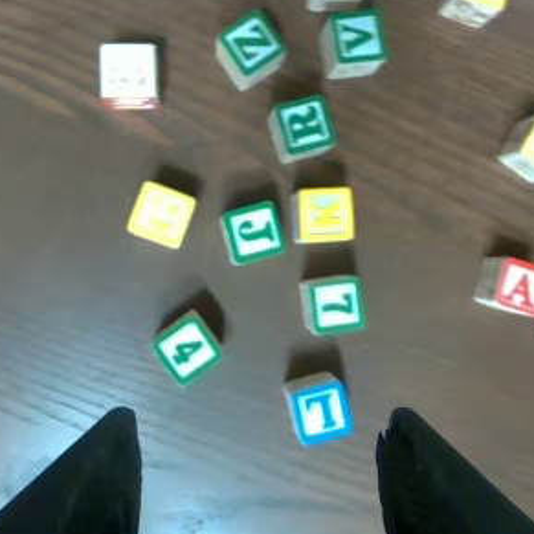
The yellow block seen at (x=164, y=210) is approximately 3.1 cm in width.
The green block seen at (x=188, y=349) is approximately 3.2 cm in width.
